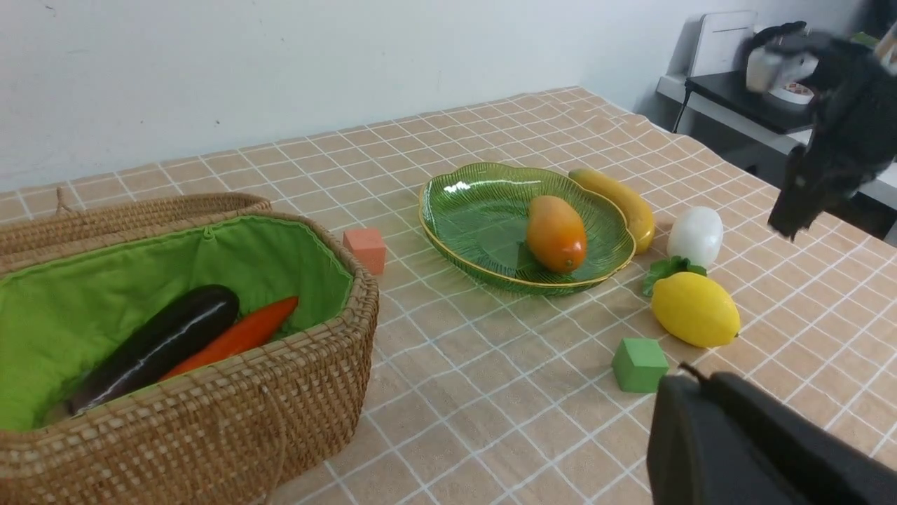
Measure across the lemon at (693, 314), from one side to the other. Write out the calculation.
Actual size: about 6.9 cm
Edges: (681, 339), (711, 280)
Apparent size = sqrt((711 - 681)^2 + (339 - 280)^2) = 66 px
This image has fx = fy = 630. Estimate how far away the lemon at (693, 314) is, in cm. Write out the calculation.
Depth = focal length * actual size / apparent size = 630 * 6.9 / 66 = 65.9 cm
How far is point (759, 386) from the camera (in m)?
0.646
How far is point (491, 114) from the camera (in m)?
1.140
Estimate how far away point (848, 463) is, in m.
0.087
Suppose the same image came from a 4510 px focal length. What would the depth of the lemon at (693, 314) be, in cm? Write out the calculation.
Depth = focal length * actual size / apparent size = 4510 * 6.9 / 66 = 471.5 cm
